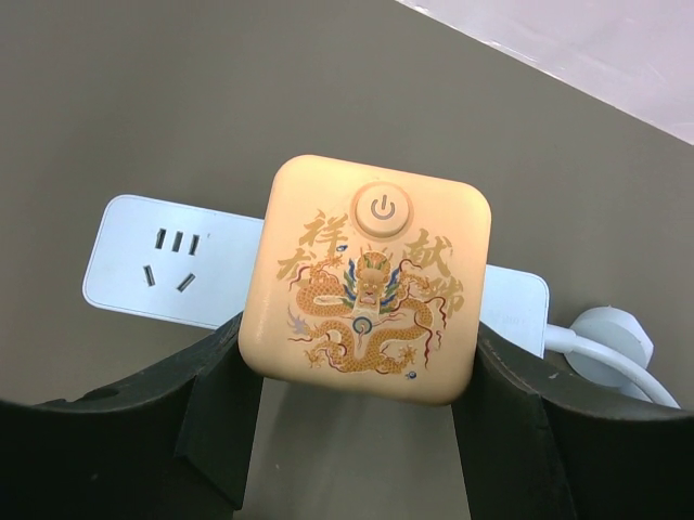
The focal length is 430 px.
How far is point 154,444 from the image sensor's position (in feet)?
0.221

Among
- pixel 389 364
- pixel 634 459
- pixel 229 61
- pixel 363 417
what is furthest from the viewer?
pixel 229 61

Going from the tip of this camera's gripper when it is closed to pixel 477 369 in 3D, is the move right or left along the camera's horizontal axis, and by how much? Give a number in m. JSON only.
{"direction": "right", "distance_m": 0.030}

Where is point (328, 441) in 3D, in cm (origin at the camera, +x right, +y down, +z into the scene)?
(-1.1, 7.8, 18.2)

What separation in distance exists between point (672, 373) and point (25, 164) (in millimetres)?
339

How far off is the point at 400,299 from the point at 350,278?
0.49 inches

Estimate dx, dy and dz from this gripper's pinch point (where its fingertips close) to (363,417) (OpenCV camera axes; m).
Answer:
(0.004, 0.050, 0.038)

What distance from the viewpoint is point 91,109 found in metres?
0.194

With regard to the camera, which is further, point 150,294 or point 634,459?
point 150,294

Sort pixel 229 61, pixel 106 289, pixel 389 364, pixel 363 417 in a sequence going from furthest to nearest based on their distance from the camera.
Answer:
1. pixel 229 61
2. pixel 363 417
3. pixel 106 289
4. pixel 389 364

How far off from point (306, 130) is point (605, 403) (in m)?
0.187

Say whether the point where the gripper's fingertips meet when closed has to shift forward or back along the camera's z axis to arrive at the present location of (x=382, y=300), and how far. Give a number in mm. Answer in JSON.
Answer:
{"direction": "back", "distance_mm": 51}

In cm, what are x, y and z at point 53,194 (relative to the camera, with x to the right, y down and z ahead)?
(-12.9, -2.9, 18.1)

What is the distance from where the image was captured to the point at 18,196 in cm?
17.8

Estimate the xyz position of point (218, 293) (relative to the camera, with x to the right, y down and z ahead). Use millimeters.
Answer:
(-48, 12, 153)

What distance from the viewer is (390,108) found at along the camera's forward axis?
0.233 meters

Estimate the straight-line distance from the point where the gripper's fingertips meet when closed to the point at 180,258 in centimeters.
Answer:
6.6

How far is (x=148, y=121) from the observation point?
0.199 metres

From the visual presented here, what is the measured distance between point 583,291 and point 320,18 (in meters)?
0.212

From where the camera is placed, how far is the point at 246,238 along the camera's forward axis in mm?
157

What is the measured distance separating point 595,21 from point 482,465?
0.243m

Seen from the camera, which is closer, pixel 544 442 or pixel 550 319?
pixel 544 442

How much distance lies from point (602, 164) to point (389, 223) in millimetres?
221

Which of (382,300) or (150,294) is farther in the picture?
(150,294)

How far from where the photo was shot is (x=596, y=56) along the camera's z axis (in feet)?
0.810

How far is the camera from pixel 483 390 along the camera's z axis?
99mm

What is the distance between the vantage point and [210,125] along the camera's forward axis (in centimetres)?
20.6
